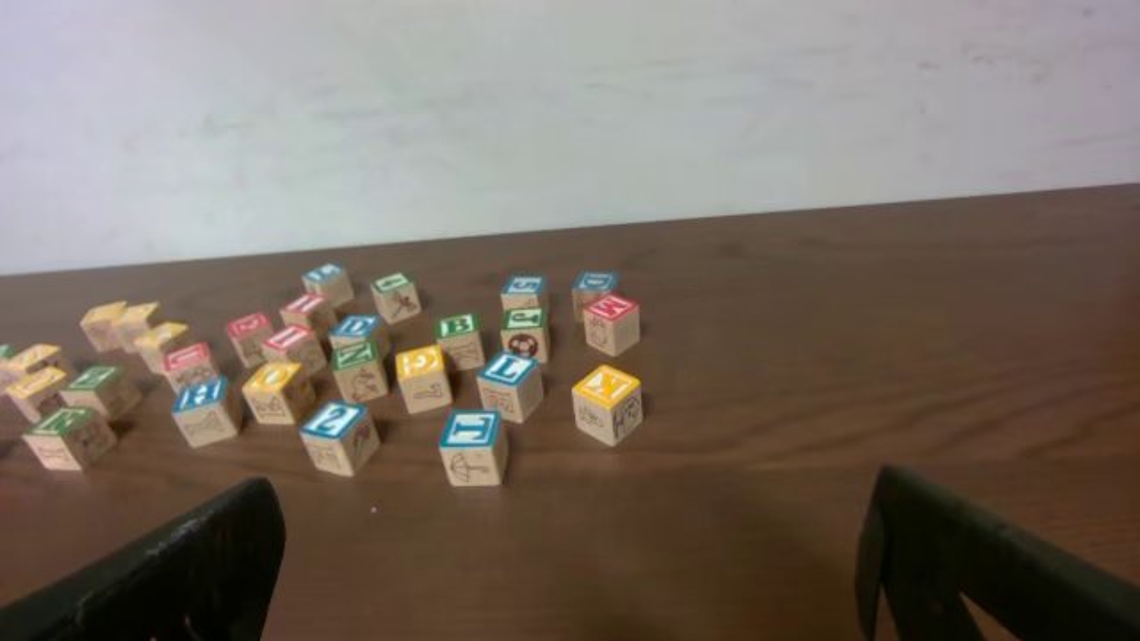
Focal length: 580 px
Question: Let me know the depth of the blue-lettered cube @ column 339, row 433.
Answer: 33 centimeters

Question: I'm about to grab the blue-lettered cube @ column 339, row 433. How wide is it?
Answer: 4 centimeters

